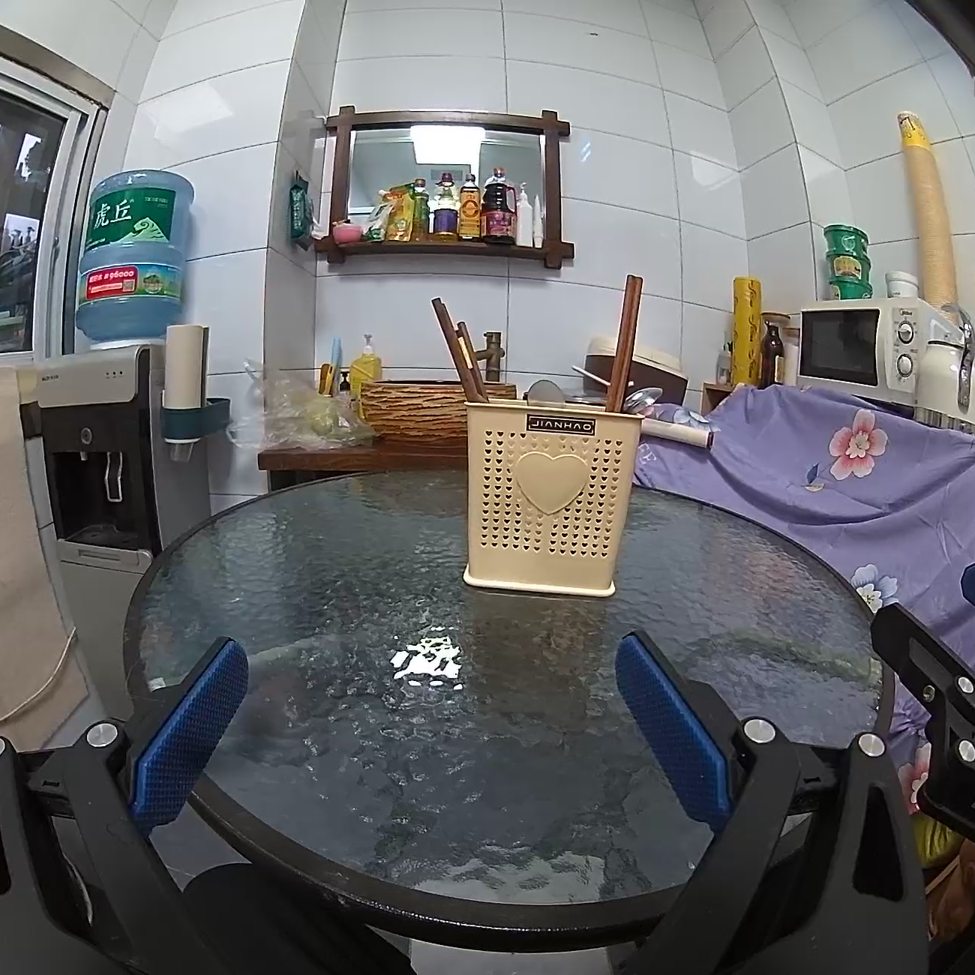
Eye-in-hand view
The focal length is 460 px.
estimated width of the cream utensil holder: 13.0 cm
depth to the cream utensil holder: 35.8 cm
